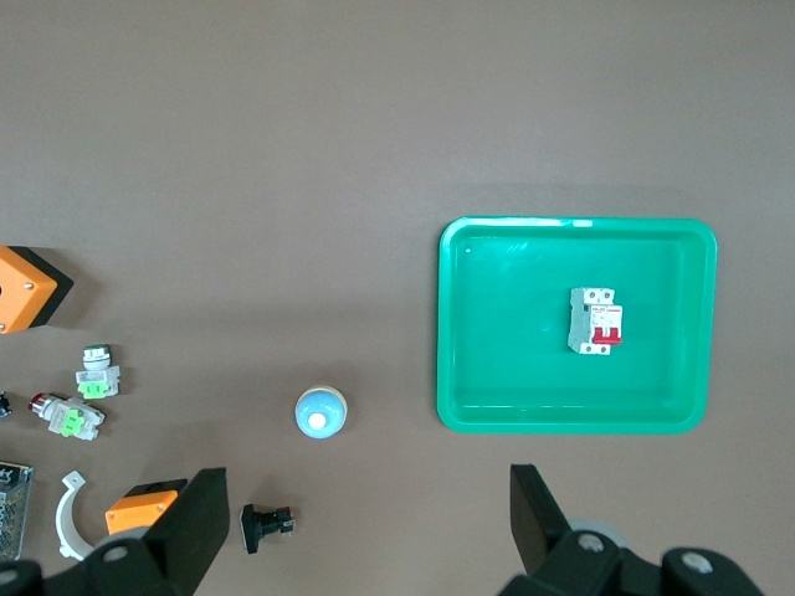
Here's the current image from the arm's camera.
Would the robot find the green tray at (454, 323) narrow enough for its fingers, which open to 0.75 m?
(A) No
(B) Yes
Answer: (B) Yes
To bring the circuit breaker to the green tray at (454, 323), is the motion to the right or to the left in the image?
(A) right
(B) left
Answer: (B) left
